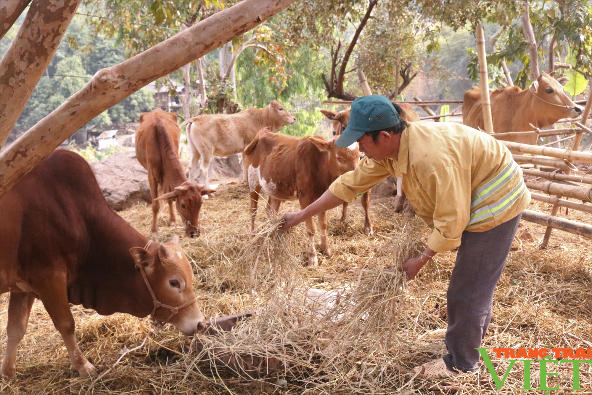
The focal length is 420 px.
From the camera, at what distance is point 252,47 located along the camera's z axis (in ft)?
49.2

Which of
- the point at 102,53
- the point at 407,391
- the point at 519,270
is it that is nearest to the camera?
the point at 407,391

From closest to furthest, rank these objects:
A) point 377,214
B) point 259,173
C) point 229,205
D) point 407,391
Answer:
point 407,391, point 259,173, point 377,214, point 229,205

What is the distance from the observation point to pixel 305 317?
335 centimetres

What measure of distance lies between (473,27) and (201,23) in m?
7.76

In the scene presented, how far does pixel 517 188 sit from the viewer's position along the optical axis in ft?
8.36

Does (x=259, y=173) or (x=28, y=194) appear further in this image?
(x=259, y=173)

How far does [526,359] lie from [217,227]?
3685mm

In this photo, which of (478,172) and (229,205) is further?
(229,205)

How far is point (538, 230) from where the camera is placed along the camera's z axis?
6195mm

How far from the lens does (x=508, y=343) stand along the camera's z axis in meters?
3.37

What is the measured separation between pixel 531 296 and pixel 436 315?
108cm

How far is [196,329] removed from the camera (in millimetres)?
3207

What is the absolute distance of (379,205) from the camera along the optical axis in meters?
7.80

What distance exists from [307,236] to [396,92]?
5.52 metres

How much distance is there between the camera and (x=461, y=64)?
23562 millimetres

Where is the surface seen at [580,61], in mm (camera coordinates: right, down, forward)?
(4817, -2297, 7062)

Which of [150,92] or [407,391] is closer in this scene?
[407,391]

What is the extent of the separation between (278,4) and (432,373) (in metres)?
2.53

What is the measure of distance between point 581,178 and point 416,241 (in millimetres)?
2749

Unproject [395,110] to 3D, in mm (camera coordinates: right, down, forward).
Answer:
(584, -508, 2447)

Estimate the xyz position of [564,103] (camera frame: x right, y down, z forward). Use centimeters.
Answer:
(401, -140, 625)

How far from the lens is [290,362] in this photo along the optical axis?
124 inches
